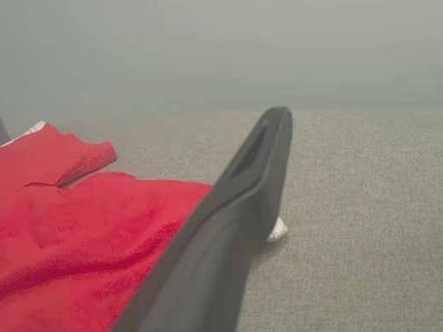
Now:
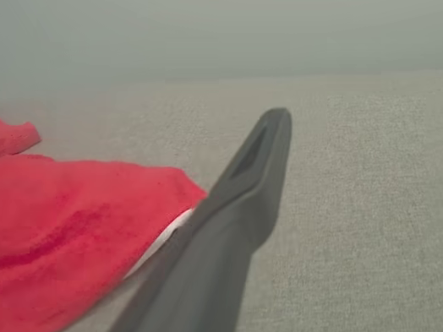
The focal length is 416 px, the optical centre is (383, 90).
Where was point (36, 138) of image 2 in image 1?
[113, 157]
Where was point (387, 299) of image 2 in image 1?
[438, 320]
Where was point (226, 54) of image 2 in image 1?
[269, 83]
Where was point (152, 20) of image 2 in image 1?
[205, 49]
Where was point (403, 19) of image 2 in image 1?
[438, 56]
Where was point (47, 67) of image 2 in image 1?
[106, 88]
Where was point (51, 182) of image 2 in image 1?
[140, 198]
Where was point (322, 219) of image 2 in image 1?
[376, 243]
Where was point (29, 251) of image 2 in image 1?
[124, 258]
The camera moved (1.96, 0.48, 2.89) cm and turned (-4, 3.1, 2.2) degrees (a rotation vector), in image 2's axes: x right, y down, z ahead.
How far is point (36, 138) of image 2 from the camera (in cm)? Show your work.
In image 1: (113, 157)
Lens distortion: too large to triangulate
Estimated depth ≈ 31.1 cm
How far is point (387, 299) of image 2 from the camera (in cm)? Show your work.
In image 1: (438, 320)
Lens distortion: small
With the camera's turn undone = (438, 320) rotated by (4, -3.1, -2.2) degrees = (422, 280)
Disparity in x = 422 - 387 = 35 px
Pixels from centre = 422 - 383 = 39 px
Depth = (focal length * move right - pixels from centre * move ahead) / disparity = (416 * 1.96 - 39 * 2.89) / 35 = (815.36 - 112.71) / 35 = 702.65 / 35 = 20.1 cm
